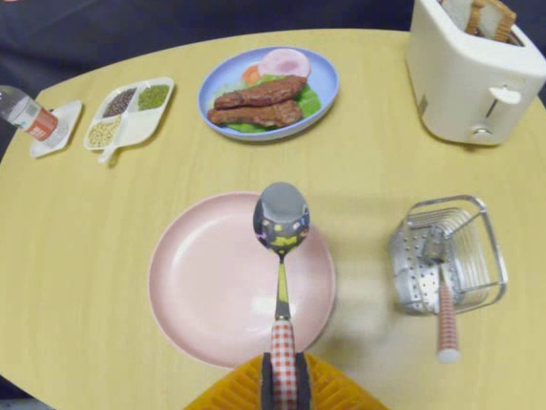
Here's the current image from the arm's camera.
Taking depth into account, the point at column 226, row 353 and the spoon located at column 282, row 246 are 18.2 cm apart.
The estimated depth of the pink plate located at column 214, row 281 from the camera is 31.9 cm.
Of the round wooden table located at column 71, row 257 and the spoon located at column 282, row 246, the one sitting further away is the round wooden table.
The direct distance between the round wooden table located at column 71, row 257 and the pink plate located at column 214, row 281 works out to 24.7 cm.
